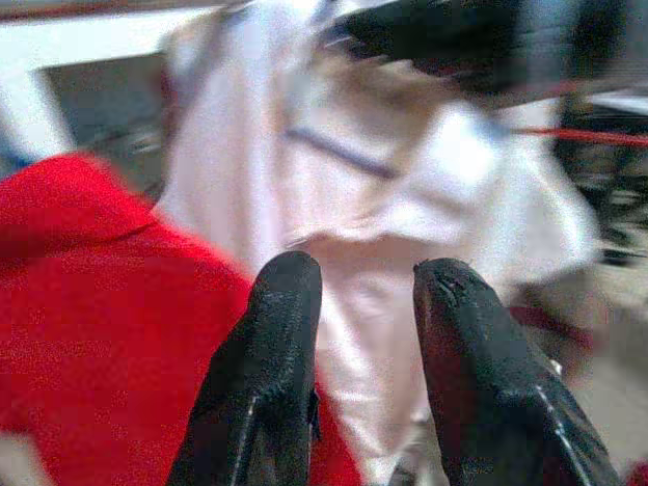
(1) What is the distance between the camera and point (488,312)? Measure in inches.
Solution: Its depth is about 2.8 inches.
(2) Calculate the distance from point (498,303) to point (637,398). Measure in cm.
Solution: It's about 106.1 centimeters.
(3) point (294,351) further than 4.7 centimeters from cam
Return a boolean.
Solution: True
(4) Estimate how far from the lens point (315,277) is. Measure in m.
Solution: Its depth is about 0.093 meters.
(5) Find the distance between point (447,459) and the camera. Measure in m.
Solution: That's 0.075 meters.
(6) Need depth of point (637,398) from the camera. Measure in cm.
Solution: It's 87.3 centimeters away.
